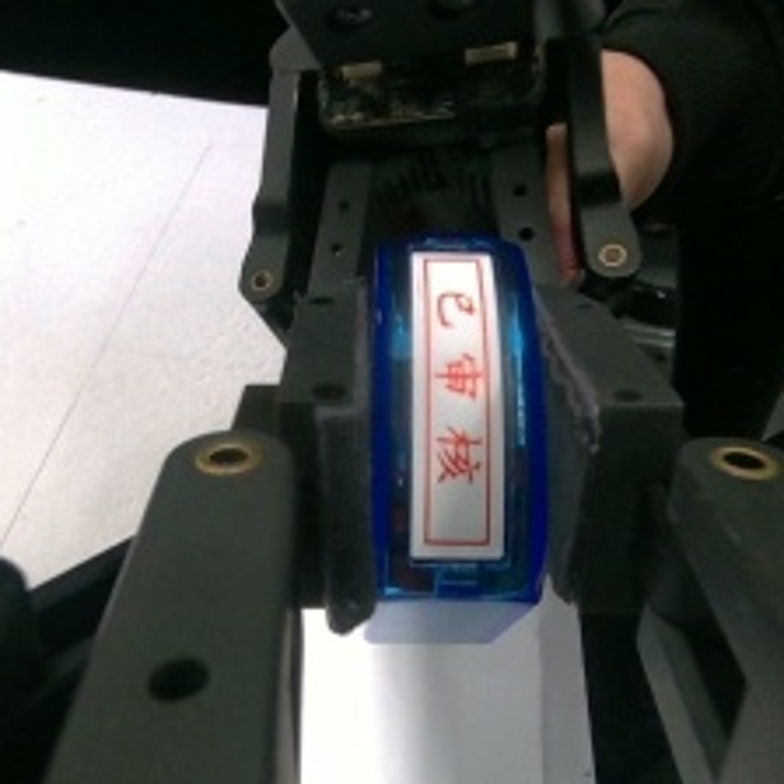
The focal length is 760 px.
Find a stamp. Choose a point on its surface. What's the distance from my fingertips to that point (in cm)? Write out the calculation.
Where the fingertips would meet: pixel (425, 387), depth ≈ 10.8 cm
Stamp: pixel (456, 449), depth ≈ 12.1 cm
Ahead = object depth − fingertip depth = 12.1 − 10.8 = 1.3 cm
Right of the fingertips ≈ 0.6 cm
Down from the fingertips ≈ 0.9 cm
Straight-line distance = √(ahead² + right² + down²) = √(1.3² + 0.6² + 0.9²) = 1.7 cm
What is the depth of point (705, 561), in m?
0.075
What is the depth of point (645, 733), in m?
0.241
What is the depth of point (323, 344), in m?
0.103
